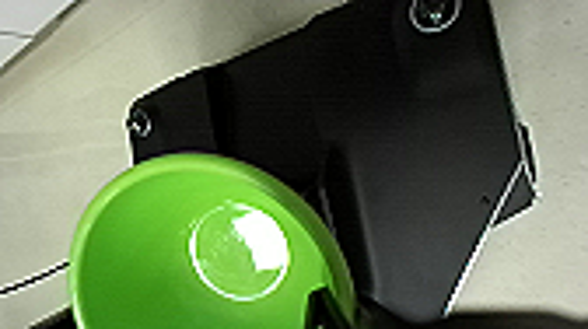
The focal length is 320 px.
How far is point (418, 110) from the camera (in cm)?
38.8
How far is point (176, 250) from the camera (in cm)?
16.9
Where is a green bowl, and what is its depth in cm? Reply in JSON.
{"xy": [204, 250], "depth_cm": 17.3}
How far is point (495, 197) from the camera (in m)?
0.35
